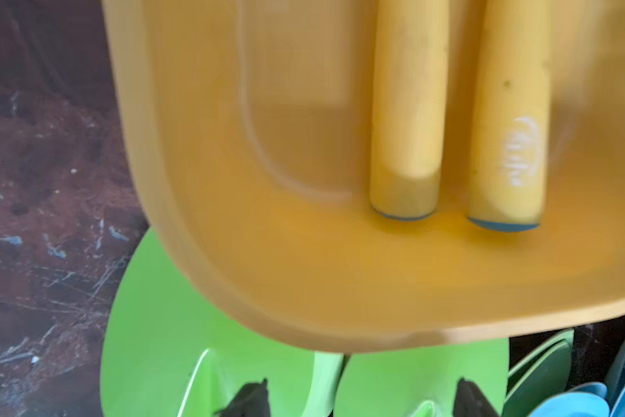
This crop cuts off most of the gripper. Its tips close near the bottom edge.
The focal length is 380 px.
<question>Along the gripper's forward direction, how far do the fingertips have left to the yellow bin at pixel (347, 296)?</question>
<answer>0.7 inches.</answer>
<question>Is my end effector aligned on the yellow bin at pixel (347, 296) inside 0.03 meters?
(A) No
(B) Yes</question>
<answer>B</answer>
